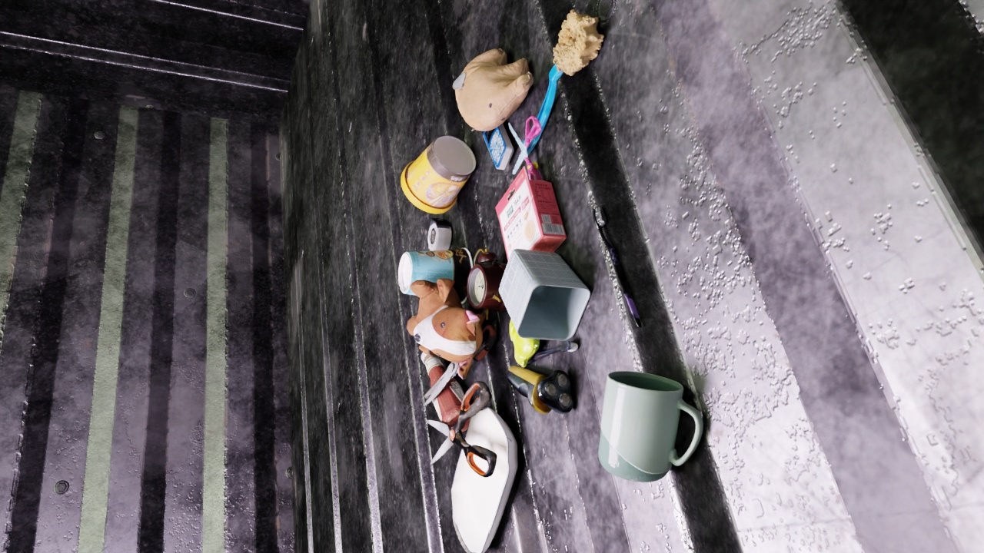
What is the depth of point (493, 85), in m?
1.130
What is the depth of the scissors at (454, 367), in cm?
127.6
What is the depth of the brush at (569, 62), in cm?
104.9
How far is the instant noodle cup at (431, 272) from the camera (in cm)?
134.0
